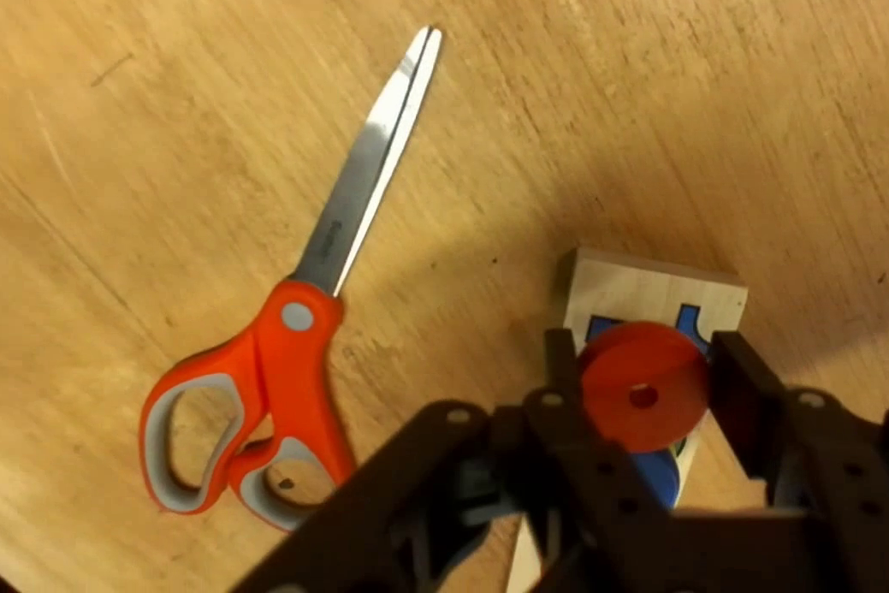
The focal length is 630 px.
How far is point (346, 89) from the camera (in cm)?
18.4
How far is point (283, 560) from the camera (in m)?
0.084
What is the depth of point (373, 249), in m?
0.205
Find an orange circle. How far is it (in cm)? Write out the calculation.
Location: (644, 367)
Opposite edges: (638, 321), (652, 451)
Size in the image = √((652 − 638)² + (451 − 321)²) = 131 px
True size ≈ 3.5 cm
Distance = focal length × true size ÷ size in the image = 630 × 3.5 ÷ 131 = 16.8 cm
